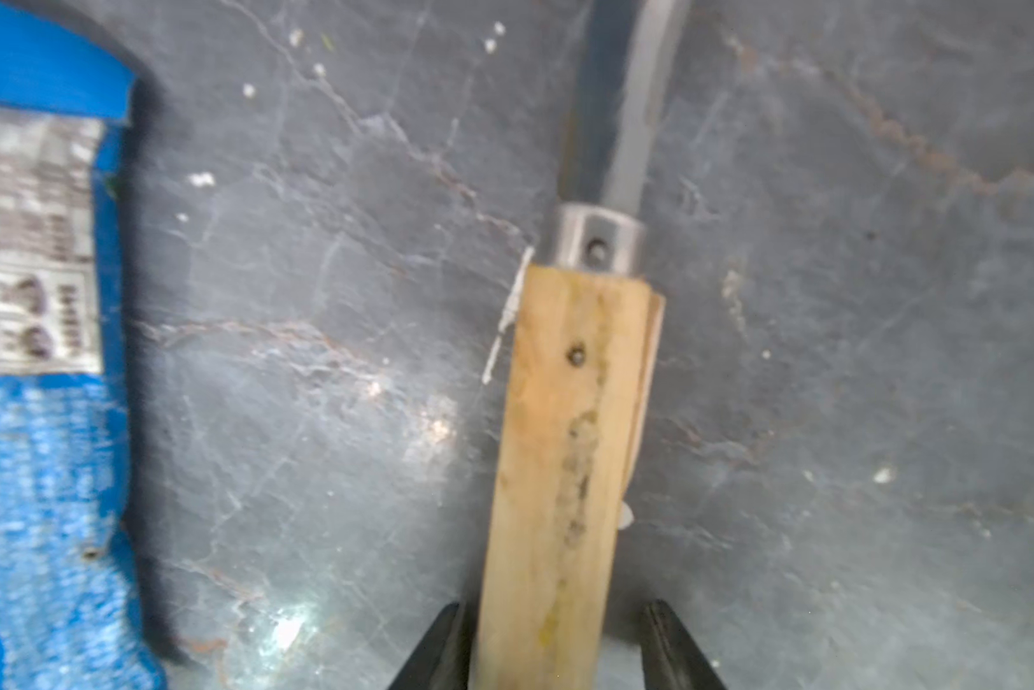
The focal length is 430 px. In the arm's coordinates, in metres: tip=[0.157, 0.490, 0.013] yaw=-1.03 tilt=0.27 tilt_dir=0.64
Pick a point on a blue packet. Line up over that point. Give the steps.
Blue packet: at (62, 680)
Going straight down, the gripper lands at: (560, 620)
Gap right in the picture ≈ -0.101 m
Gap up in the picture ≈ -0.005 m
Picture right, in the arm's axes = (cos(yaw), sin(yaw)) = (cos(-1.03), sin(-1.03)) = (0.515, -0.857)
Picture up, in the arm's axes = (-sin(yaw), cos(yaw)) = (0.857, 0.515)
Move = gap right × picture right + gap up × picture up = -0.101 × (0.515, -0.857) + (-0.005) × (0.857, 0.515) = (-0.056, 0.084) m
Goal = tip + move = (0.157, 0.490) + (-0.056, 0.084) = (0.101, 0.574) m
Distance to move = √((-0.056)² + 0.084²) = 0.101 m
Already lined up (within 0.02 m)? 0.101 ≥ 0.02, so no
